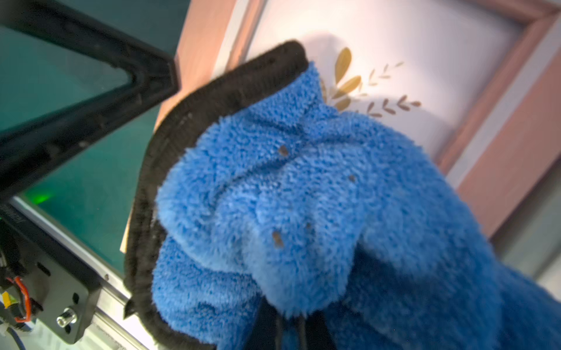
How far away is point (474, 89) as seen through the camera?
77 mm

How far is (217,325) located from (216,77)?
0.10 metres

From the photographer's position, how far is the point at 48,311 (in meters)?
0.17

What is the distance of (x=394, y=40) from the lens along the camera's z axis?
0.264 ft

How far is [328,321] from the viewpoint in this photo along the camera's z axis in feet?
0.24

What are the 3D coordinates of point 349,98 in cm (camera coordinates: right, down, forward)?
(3.1, -2.9, 8.7)

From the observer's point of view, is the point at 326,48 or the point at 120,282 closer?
the point at 326,48

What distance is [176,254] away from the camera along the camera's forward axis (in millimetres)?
86

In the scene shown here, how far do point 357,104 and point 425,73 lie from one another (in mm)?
28

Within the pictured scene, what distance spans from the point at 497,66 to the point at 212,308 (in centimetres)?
14.7

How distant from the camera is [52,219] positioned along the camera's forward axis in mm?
161

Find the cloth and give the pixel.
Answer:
[303,196]

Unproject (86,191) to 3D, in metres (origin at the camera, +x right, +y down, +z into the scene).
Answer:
(-0.145, 0.016, 0.147)

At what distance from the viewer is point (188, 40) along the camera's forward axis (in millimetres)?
89

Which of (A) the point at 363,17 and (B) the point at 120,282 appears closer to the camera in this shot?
(A) the point at 363,17

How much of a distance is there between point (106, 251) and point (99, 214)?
29 mm

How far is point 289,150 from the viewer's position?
0.07m
